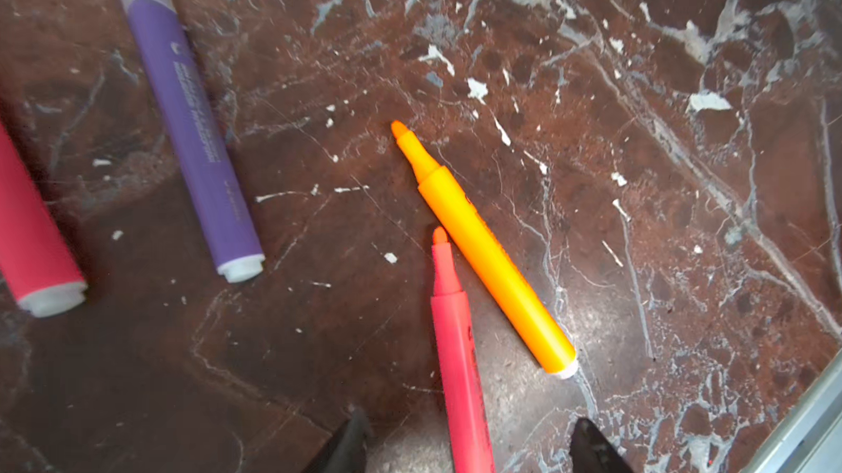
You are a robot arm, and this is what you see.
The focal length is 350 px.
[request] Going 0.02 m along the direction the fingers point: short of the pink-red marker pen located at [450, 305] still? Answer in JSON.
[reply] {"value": true}
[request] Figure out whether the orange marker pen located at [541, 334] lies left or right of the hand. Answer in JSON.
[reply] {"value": "right"}
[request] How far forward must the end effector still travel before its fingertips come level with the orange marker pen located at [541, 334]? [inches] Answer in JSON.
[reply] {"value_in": 2.1}
